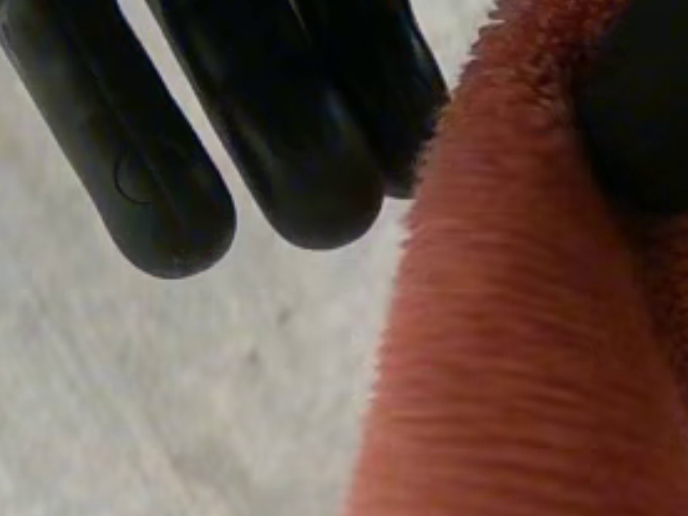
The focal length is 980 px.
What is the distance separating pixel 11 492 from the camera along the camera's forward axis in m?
0.68

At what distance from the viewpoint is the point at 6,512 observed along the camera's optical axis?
67.7 cm

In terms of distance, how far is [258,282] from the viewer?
75.0 cm

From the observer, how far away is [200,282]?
734 millimetres

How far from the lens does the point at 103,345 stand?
0.71 meters

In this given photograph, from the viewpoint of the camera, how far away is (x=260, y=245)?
2.466 feet

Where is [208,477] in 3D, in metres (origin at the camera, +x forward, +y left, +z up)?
(0.728, 0.098, -0.161)

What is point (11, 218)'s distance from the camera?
68.9 cm

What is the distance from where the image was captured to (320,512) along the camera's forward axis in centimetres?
75.8

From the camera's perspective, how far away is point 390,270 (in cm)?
79.0
